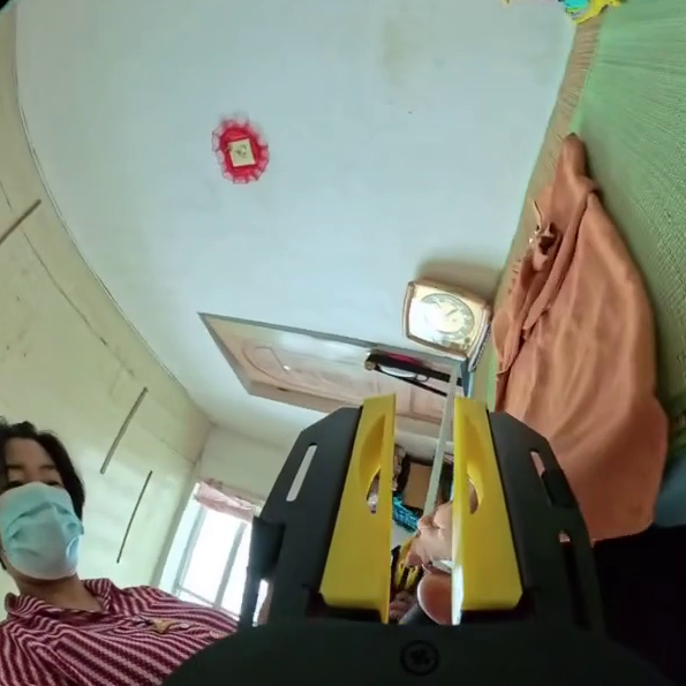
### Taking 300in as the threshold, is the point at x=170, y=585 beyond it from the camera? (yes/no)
No

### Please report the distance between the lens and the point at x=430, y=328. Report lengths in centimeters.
About 151.8cm

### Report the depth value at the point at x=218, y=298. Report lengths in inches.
About 80.4in

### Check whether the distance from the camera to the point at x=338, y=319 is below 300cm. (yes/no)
Yes

